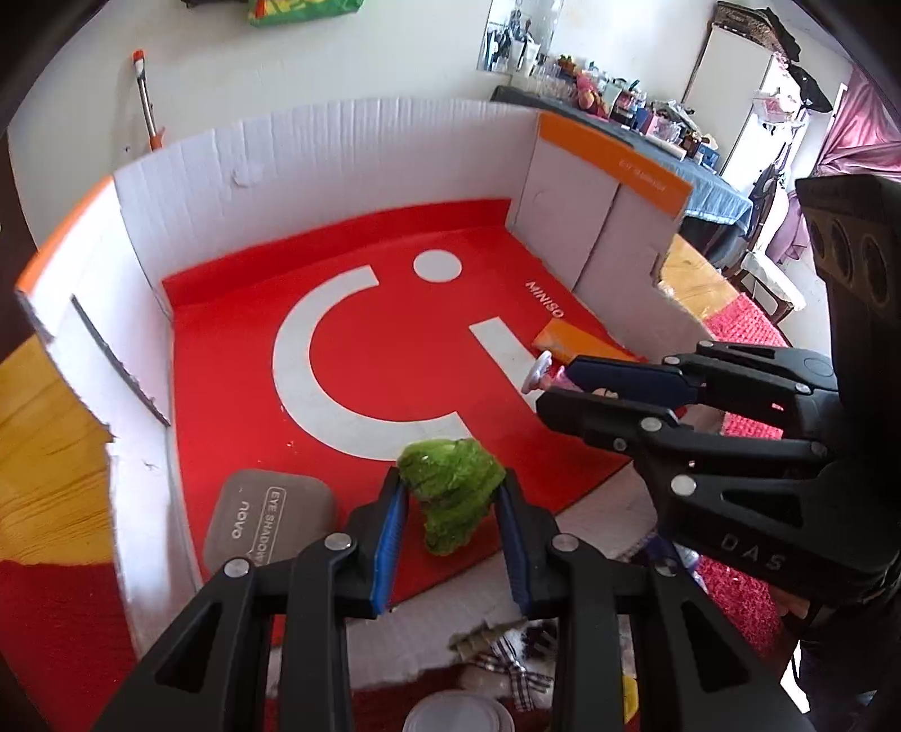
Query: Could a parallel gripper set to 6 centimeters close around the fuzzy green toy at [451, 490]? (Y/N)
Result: Y
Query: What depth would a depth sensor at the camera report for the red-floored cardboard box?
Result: 15.6 centimeters
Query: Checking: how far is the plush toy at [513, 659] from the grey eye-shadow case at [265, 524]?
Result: 10.1 centimeters
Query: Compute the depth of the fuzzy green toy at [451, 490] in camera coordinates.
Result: 10.2 centimeters
